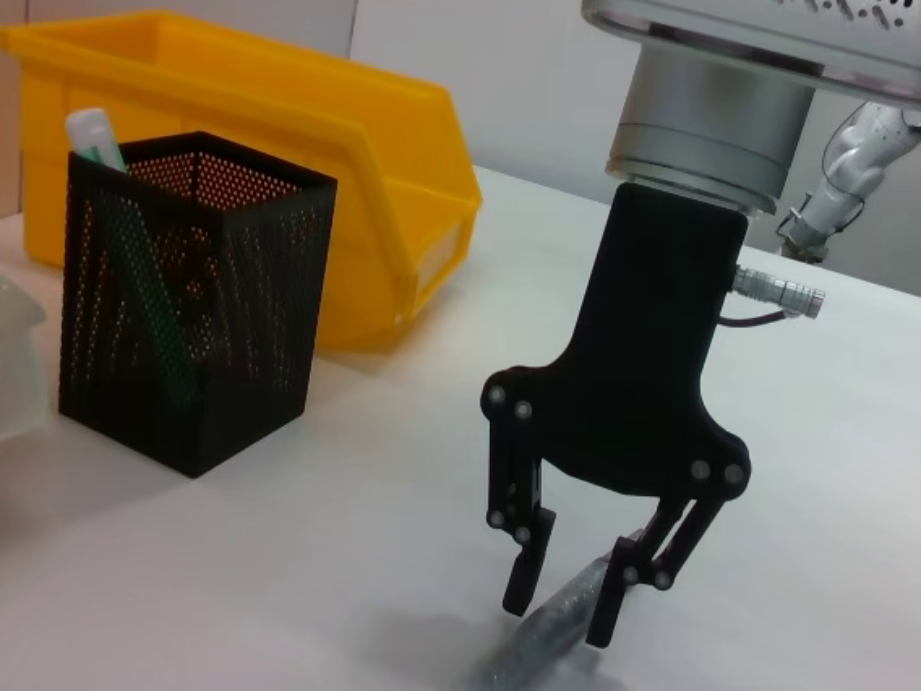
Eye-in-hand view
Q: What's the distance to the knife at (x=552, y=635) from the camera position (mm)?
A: 334mm
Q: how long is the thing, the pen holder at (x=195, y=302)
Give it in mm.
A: 145mm
